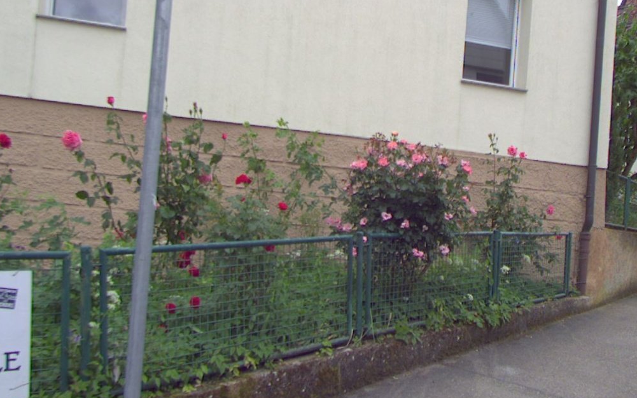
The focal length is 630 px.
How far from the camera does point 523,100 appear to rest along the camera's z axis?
7906 millimetres

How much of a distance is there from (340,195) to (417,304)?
1.10m

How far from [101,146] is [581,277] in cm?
599

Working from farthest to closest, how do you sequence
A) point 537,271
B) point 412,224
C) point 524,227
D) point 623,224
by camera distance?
point 623,224 → point 537,271 → point 524,227 → point 412,224

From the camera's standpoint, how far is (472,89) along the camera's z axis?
7789mm

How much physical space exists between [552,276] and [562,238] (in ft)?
1.85

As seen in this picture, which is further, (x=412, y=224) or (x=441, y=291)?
(x=441, y=291)

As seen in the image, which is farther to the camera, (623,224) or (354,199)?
(623,224)

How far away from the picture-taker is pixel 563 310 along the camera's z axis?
23.5ft

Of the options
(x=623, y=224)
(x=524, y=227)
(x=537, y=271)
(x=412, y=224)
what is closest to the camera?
(x=412, y=224)

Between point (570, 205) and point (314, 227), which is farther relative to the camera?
point (570, 205)

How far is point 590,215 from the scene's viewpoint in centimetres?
786

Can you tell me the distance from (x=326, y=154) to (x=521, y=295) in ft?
8.80

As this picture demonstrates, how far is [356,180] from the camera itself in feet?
17.0

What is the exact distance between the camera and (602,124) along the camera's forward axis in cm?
810

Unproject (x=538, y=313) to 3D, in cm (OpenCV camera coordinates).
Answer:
(237, 119, 662)

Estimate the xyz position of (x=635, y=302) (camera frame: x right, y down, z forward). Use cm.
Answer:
(436, 137, 840)

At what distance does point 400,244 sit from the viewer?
5034 millimetres

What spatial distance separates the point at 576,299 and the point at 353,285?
4.15 metres

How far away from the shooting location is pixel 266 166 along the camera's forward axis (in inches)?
240

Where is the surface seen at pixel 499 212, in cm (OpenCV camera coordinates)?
(205, 14, 700)

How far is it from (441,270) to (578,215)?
315 cm

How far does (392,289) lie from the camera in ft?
17.7
